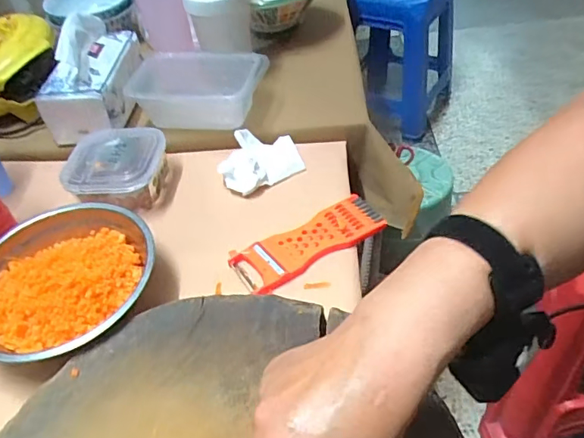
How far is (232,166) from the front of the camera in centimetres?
60.9

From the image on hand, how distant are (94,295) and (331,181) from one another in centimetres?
31.3

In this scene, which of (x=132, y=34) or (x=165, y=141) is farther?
(x=132, y=34)

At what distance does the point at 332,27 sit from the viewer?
897 millimetres

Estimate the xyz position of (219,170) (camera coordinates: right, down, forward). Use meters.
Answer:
(-0.089, -0.059, 0.610)

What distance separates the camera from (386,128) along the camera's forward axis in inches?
74.08

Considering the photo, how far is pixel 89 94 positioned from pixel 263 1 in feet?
0.950

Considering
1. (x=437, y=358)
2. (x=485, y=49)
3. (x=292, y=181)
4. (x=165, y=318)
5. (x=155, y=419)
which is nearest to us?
(x=437, y=358)

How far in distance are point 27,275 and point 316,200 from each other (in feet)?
1.077

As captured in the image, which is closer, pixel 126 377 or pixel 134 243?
pixel 126 377

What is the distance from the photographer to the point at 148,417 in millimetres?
381

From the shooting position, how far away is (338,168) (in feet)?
2.131

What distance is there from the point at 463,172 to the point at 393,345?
1573 millimetres

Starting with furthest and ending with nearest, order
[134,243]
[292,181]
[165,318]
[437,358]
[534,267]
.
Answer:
[292,181] → [134,243] → [165,318] → [534,267] → [437,358]

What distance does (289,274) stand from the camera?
507 mm

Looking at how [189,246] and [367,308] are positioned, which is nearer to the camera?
[367,308]

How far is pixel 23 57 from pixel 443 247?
649 mm

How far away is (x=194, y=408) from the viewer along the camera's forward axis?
0.383 meters

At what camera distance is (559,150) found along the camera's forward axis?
0.991 ft

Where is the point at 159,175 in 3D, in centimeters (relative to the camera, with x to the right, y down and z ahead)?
(-16.1, -5.3, 60.6)

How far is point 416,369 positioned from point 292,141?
0.446 metres

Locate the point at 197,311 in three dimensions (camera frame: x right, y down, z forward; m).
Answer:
(-0.084, 0.082, 0.443)

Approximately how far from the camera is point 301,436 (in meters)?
0.242
